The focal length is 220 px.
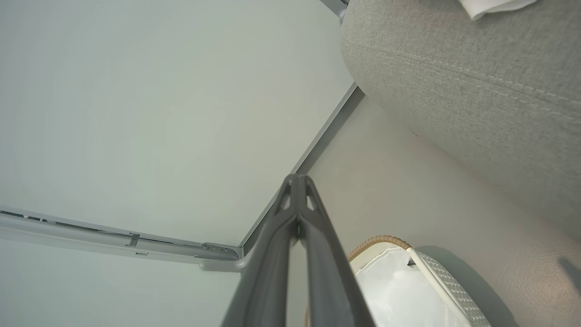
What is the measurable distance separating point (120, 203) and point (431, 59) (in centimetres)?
88.5

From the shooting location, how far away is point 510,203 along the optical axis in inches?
14.20

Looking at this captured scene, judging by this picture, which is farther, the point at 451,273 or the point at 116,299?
the point at 116,299

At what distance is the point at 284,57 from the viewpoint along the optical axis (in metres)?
0.587

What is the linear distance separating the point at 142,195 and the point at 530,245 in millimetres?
935

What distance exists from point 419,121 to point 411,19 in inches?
4.47

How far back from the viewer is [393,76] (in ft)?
0.863

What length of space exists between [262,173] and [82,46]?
561 mm

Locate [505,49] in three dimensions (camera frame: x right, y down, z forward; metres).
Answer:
(0.149, -0.078, 0.147)

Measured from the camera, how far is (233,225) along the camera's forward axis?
2.968 feet

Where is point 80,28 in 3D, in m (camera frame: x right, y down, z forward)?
(-0.439, -0.278, 0.443)

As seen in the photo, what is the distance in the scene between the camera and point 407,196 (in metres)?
0.528

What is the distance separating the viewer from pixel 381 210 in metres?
0.570

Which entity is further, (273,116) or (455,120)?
(273,116)

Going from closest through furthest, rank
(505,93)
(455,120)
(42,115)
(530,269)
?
(505,93) < (455,120) < (530,269) < (42,115)

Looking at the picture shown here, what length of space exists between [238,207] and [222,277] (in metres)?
0.281

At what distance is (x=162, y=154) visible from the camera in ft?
2.165

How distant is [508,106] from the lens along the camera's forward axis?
153 millimetres

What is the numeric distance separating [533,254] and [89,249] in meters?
1.087

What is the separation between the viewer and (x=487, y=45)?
157 mm

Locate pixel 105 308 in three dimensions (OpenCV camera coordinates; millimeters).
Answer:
(-524, 415, 607)

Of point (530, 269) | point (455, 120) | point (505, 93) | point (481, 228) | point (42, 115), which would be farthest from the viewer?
point (42, 115)

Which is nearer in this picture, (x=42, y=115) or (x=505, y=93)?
(x=505, y=93)
